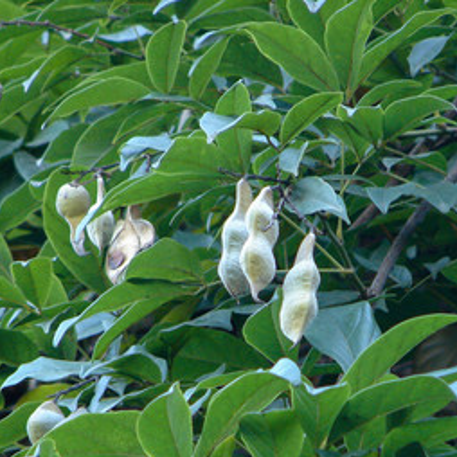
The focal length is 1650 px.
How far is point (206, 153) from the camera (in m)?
0.92
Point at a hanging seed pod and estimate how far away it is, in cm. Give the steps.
Position in the image: (234, 243)
Endpoints: (231, 294), (241, 179)
Span in the image = √((241 − 231)² + (294 − 179)²) = 115 px
True span ≈ 6.4 cm
Distance from the camera = focal length × true span ÷ span in the image = 1650 × 6.4 ÷ 115 = 91.8 cm
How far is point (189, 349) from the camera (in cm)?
101.0
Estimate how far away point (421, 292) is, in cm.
116.2
